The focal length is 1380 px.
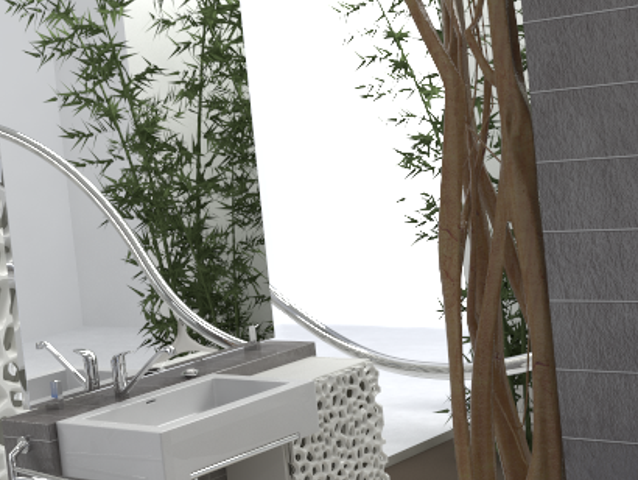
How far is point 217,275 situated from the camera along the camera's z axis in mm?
4420

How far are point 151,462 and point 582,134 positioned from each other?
4.75 ft

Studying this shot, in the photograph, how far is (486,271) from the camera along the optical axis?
122 inches

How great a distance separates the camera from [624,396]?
8.76 ft

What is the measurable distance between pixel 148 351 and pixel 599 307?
5.98ft

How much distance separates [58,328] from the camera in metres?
3.87

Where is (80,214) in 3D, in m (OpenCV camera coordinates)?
(-0.69, -0.07, 3.94)

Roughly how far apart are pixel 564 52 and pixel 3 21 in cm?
173

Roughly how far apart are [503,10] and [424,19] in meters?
0.16

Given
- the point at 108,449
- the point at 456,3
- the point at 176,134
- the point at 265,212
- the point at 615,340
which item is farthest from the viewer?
the point at 265,212

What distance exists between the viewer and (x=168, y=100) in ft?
14.0

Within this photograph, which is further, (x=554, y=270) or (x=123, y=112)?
(x=123, y=112)

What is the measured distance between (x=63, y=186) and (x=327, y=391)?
102cm

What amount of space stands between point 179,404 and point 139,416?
0.17 metres

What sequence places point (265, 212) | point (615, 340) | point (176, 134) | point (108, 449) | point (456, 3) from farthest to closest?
point (265, 212) > point (176, 134) > point (108, 449) > point (456, 3) > point (615, 340)

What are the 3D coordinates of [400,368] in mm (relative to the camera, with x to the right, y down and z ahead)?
(297, 477, 5240)

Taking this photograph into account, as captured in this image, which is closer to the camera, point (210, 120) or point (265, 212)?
point (210, 120)

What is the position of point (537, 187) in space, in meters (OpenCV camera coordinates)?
(0.44, -0.11, 2.87)

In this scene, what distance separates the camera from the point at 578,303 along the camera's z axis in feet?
8.86

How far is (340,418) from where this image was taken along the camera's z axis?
4266 mm

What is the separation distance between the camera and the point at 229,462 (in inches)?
144

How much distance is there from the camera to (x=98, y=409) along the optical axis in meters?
3.81

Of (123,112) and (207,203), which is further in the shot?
(207,203)
